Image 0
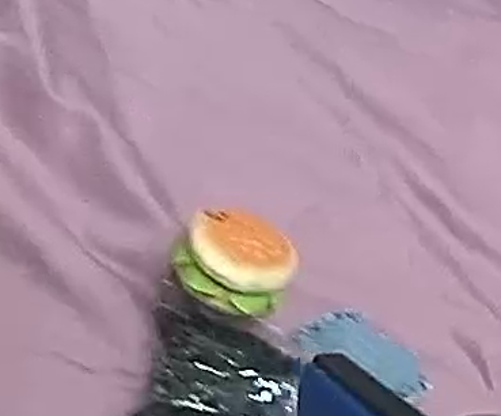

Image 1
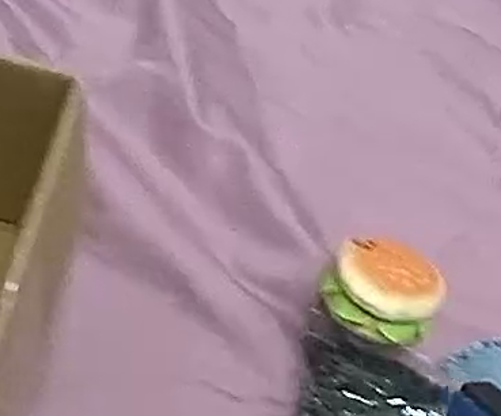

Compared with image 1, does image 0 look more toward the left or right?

right

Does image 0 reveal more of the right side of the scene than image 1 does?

yes

